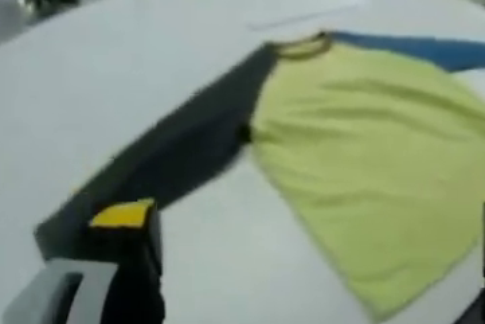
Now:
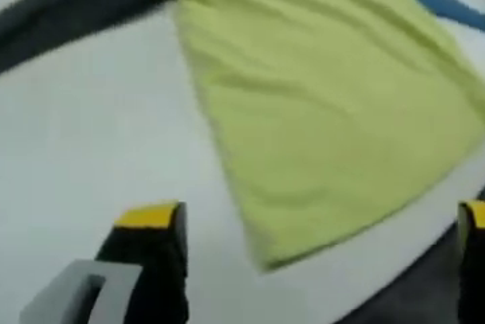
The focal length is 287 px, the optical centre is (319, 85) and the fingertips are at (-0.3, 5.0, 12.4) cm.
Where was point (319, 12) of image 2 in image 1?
[366, 118]
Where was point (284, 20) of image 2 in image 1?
[342, 137]
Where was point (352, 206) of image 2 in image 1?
[427, 268]
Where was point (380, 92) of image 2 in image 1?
[431, 173]
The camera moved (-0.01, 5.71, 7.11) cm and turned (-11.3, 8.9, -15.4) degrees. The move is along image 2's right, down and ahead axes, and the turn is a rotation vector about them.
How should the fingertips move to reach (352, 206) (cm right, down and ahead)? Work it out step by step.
In image 1: (427, 268)
Lens distortion: too large to triangulate
Depth by eye ≈ 17.6 cm
Right of the camera ≈ 2.2 cm
Down from the camera ≈ 8.0 cm
From the fingertips = (right, down, depth) − fingertips = (2.2, 8.0, 17.6) − (-0.3, 5.0, 12.4) = (2.5, 3.0, 5.2) cm
If I closed now, would that point be between the fingertips? no
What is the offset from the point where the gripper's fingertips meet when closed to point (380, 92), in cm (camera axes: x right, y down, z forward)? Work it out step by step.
In image 1: (431, 173)
Lens distortion: too large to triangulate
Depth by eye ≈ 26.1 cm
Right of the camera ≈ 5.7 cm
Down from the camera ≈ 0.6 cm
From the fingertips = (right, down, depth) − fingertips = (5.7, 0.6, 26.1) − (-0.3, 5.0, 12.4) = (6.0, -4.4, 13.7) cm
If I closed now, would that point be between the fingertips? no
